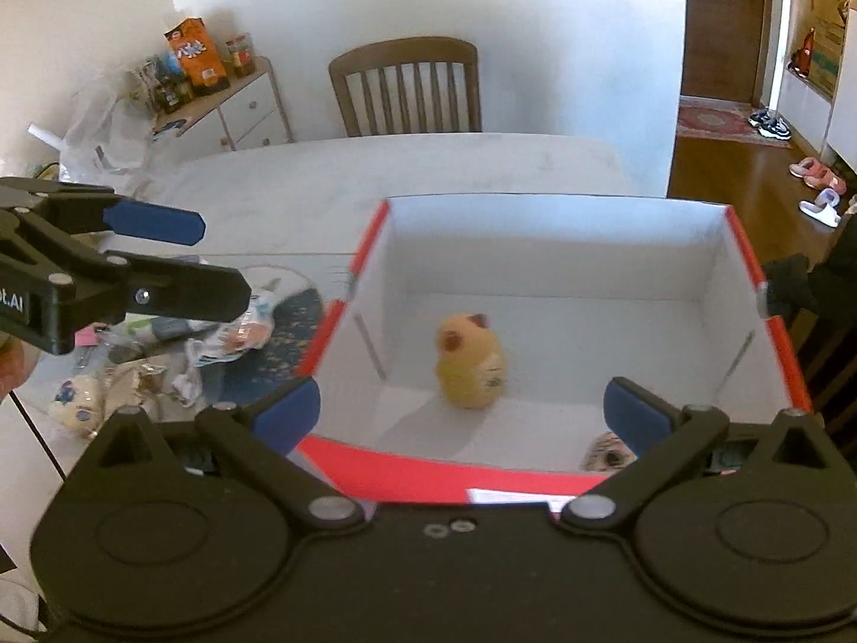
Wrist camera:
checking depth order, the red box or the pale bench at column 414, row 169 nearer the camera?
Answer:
The red box
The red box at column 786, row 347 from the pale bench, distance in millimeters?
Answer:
Approximately 514mm
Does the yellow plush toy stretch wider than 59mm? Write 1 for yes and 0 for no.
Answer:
0
